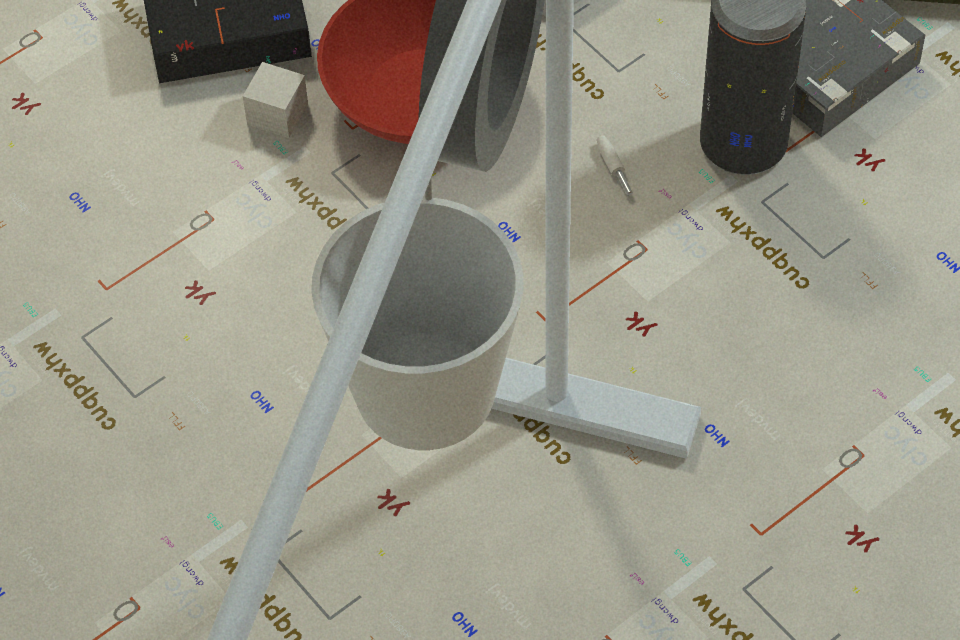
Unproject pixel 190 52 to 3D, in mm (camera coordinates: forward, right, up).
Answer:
(1554, -176, 163)

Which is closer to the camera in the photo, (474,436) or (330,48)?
(474,436)

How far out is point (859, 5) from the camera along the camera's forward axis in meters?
1.56

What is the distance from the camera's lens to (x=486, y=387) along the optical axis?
3.215ft

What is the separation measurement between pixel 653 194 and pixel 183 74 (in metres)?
0.30

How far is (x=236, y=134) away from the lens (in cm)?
155.0

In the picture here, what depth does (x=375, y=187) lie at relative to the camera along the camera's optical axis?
1.53 metres

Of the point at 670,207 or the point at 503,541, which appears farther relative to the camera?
the point at 670,207

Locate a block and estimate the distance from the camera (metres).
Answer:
(275, 99), 1.529 metres

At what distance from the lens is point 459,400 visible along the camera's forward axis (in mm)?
971

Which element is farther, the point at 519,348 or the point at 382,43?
the point at 382,43

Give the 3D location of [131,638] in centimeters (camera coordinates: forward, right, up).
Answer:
(136.7, -18.7, -17.1)

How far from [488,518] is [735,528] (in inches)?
5.32

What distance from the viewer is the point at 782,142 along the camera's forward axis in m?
1.51

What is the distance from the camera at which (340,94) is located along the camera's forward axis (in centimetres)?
153.8

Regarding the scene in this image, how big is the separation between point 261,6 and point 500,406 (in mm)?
312

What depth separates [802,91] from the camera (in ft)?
5.00

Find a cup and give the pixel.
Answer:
(428, 322)

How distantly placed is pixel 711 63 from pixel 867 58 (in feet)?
0.42
